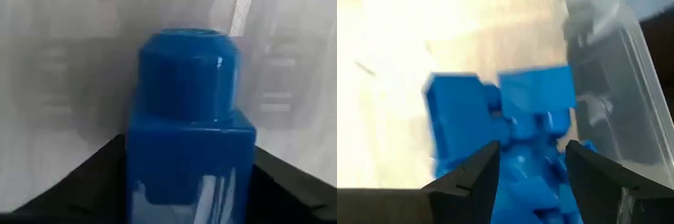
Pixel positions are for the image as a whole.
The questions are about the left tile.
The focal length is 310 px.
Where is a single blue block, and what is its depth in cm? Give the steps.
Position in the image: (189, 143)
Opposite edges: (126, 141), (254, 143)
Apparent span = √((254 − 126)² + (143 − 141)²) = 128 px
True span ≈ 3.0 cm
Distance = focal length × true span ÷ apparent span = 310 × 3.0 ÷ 128 = 7.3 cm
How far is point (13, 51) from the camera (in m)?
0.10
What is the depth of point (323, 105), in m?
0.10
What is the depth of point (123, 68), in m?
0.10
